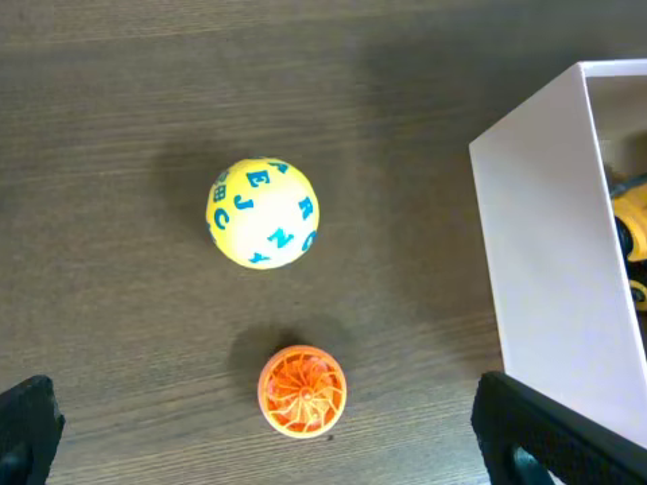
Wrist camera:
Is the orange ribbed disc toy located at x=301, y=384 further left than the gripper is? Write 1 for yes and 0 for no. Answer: 0
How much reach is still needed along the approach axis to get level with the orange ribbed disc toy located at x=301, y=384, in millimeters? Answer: Roughly 119mm.
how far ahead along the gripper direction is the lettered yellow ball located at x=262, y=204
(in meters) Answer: Approx. 0.147m.
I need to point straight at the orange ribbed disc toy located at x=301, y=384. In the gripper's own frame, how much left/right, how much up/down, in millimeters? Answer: 17mm right, then 111mm down.
